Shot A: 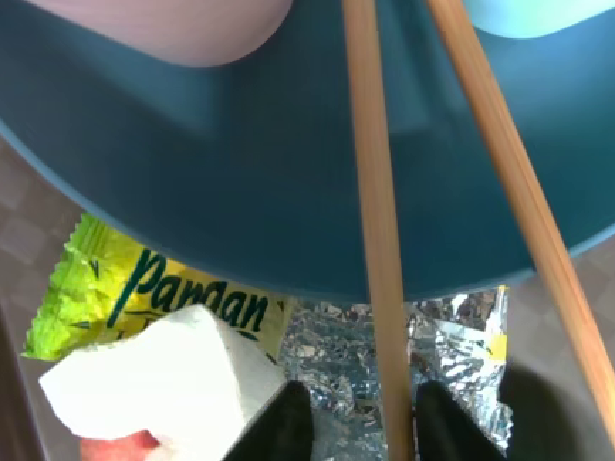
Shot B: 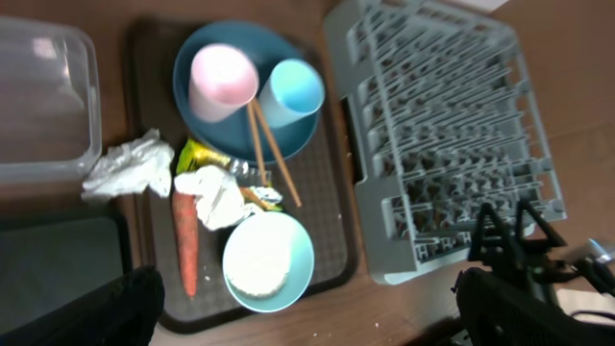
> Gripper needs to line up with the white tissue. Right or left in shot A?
left
